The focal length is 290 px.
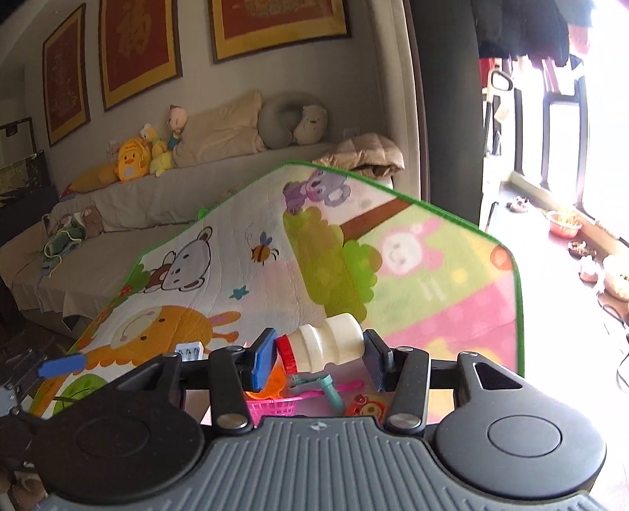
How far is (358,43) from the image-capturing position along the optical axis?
104.2 cm

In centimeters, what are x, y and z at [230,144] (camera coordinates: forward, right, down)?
(120.5, -39.7, -54.8)

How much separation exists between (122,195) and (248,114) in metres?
0.883

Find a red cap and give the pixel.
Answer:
[286, 355]

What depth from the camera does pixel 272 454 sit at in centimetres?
4.7

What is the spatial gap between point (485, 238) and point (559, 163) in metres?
2.824

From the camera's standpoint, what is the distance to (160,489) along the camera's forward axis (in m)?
0.033

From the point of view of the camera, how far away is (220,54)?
3.782ft

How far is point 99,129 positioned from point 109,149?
18.7 cm

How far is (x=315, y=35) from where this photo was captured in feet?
3.443

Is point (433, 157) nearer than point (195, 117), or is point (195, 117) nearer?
point (433, 157)

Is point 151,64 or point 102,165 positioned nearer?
point 151,64

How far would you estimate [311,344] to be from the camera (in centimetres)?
12.0

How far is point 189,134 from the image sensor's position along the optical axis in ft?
4.115

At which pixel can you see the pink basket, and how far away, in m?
(275, 405), 0.290 m

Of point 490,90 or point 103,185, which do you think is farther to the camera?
point 103,185

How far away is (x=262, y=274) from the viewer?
0.610 m

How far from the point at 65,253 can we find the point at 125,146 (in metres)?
0.736

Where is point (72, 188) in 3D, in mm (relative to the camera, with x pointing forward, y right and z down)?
(1455, -1716, -539)
